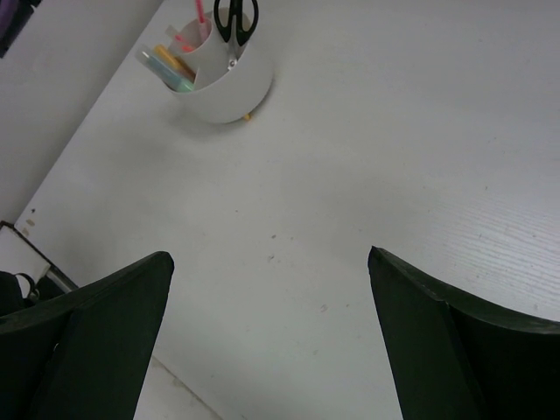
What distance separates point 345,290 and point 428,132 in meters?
0.207

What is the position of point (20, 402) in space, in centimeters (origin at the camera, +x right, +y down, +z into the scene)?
(-5.0, 3.6, 6.6)

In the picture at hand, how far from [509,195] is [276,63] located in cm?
37.9

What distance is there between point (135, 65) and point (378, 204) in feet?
1.942

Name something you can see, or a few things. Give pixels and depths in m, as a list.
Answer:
- scissors [236,17]: 0.432 m
- cup [223,83]: 0.441 m
- pink pen [199,13]: 0.449 m

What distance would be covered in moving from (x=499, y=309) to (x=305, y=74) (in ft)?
1.591

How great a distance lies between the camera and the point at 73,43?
67.1 centimetres

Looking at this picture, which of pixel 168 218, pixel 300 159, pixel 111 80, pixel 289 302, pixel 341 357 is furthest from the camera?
pixel 111 80

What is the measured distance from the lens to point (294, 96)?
1.653ft

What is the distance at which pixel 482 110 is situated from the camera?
387 mm

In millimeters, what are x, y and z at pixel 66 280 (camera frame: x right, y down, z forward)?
(-350, 110, 556)

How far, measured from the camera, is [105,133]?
65.8 cm

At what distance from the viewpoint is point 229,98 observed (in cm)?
46.4

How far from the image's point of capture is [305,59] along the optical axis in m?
0.521

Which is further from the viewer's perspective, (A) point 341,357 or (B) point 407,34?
(B) point 407,34

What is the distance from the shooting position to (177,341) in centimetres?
43.4

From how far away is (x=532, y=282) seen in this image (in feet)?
1.022

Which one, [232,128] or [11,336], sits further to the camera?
[232,128]
